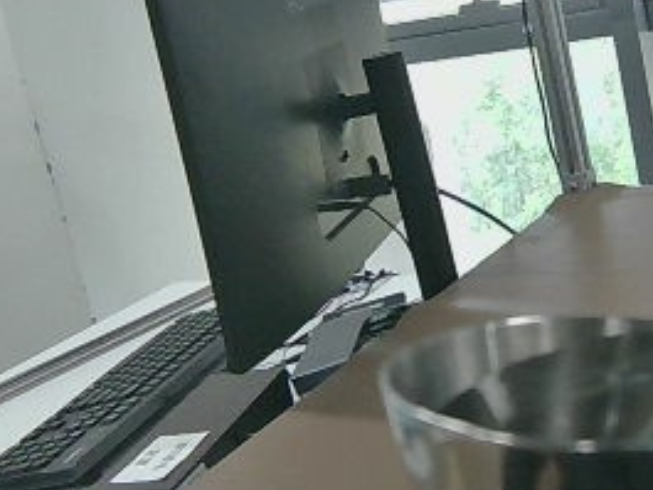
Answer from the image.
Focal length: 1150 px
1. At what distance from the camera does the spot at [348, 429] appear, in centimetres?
Close to 85.4 cm.
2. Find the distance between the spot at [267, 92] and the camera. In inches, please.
Depth: 39.4 in.
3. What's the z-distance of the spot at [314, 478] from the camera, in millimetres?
I'd say 788 mm.
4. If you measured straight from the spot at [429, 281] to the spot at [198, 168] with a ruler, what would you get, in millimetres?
I'd say 348 mm.
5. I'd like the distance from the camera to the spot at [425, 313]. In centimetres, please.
Estimated at 106.3 cm.
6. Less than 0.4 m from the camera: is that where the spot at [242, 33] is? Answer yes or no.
no
